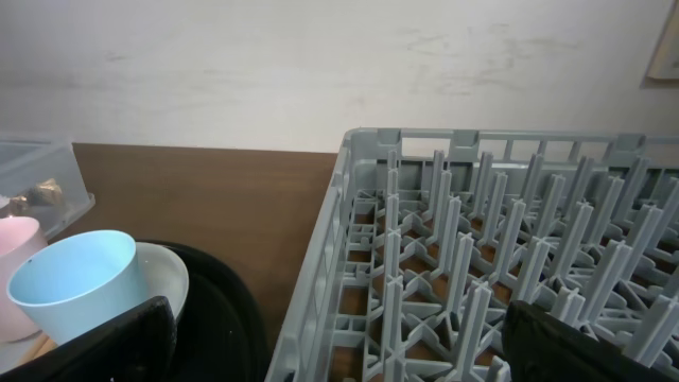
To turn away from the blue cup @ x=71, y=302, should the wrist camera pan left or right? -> right
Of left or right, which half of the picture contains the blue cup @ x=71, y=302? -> left
